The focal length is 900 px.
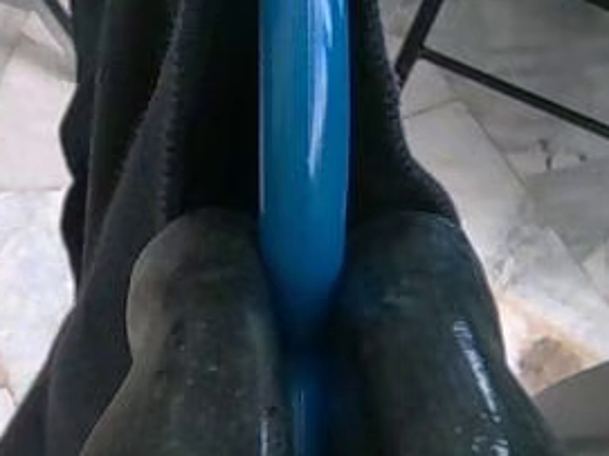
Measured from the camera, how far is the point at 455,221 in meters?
0.10

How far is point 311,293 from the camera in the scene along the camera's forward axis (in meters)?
0.08

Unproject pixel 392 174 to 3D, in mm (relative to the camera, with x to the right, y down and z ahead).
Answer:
(9, -6, 95)

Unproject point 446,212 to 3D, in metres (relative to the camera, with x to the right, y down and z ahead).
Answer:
(0.015, -0.002, 0.099)

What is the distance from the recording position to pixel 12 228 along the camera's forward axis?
2.974 ft

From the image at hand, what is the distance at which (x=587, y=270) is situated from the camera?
1.04m

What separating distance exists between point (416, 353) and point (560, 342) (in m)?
0.96

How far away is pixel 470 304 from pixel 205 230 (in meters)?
0.03

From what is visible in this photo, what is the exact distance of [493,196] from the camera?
3.481 ft

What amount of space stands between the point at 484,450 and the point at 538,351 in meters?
0.95

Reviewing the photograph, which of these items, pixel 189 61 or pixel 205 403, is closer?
pixel 205 403

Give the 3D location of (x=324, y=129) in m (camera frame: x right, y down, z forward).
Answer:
(0.002, -0.009, 0.080)

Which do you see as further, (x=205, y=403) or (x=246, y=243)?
(x=246, y=243)

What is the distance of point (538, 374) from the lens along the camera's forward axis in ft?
3.14

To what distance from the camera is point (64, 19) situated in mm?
948

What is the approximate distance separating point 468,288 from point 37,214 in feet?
2.92

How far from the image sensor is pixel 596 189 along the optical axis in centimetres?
110.2

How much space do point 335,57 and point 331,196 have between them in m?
0.01

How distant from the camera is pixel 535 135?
3.686 ft

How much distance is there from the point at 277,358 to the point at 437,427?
1.5cm
